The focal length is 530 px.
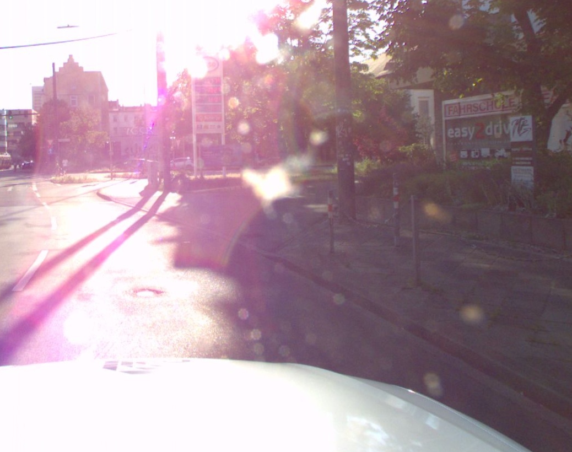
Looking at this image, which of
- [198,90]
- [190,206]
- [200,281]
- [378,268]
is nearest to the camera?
[200,281]

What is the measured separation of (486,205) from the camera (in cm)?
991

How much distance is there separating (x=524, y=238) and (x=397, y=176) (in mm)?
4095

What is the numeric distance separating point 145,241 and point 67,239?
158 centimetres

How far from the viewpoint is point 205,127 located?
29.1m

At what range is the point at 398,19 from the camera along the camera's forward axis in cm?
1202

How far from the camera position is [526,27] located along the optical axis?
12.2m

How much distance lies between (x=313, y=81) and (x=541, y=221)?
2987 centimetres

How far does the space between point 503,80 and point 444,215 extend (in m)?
4.30

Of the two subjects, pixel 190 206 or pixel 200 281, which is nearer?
pixel 200 281

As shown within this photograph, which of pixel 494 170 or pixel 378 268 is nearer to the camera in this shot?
pixel 378 268

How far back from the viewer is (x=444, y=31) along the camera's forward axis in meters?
11.9

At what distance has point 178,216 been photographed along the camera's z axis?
1508 cm

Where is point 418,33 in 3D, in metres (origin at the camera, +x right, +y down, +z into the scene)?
(2.54, -3.90, 11.66)

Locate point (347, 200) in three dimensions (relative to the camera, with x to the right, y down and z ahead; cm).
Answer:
(109, -54, 1170)

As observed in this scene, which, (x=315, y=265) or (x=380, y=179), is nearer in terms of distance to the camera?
(x=315, y=265)

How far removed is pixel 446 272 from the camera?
7137mm

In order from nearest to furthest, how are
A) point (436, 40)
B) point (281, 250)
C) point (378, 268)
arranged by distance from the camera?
point (378, 268) → point (281, 250) → point (436, 40)

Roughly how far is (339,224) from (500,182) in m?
3.04

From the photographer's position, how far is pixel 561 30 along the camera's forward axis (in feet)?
35.2

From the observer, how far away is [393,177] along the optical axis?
12.9m

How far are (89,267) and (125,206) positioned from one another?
38.7ft

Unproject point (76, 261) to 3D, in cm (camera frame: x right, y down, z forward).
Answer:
(-331, 58, 803)
